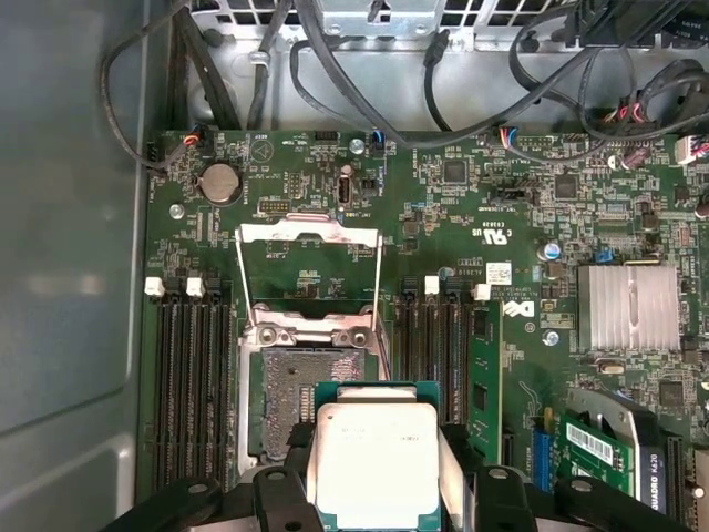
### Tell me the distance from the viewpoint to the cpu cover at pixel <309, 231>. Answer in centimetres. Number only.
22.7

### Along the viewing direction, how far away is the spot at pixel <604, 238>? Answer in centimetres. Number only.
22.7

### How far is the finned heat sink at pixel <629, 307> from me, looking through this camera? Answer in centimetres. Number only.
21.2

### Okay, the spot at pixel <73, 177> versus the spot at pixel <268, 88>: which one's closer to the camera?
spot at pixel <73, 177>

